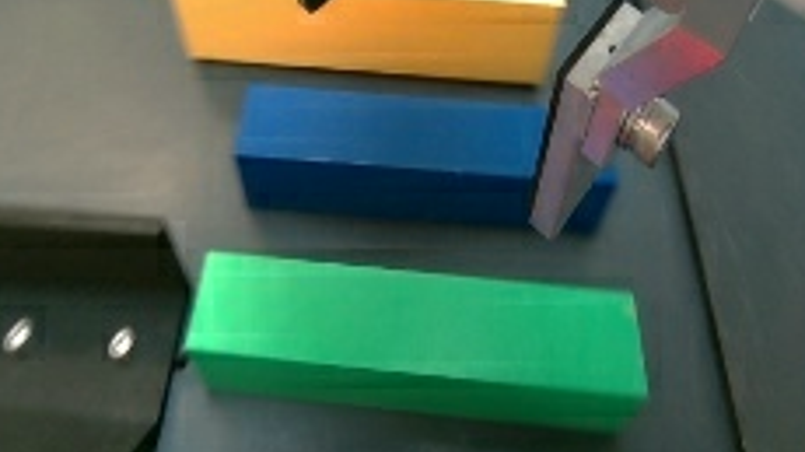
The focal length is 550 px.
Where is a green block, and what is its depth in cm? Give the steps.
Location: (285, 327)
Opposite edges: (192, 319), (642, 364)
Size in pixels = sqrt((642 - 192)^2 + (364 - 319)^2) = 452 px
Real size ≈ 19.8 cm
Distance = focal length * real size / size in pixels = 550 * 19.8 / 452 = 24.1 cm
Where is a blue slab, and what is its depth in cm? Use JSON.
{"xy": [295, 148], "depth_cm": 28.3}
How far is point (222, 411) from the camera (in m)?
0.259
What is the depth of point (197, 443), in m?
0.252
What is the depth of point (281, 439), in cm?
25.4
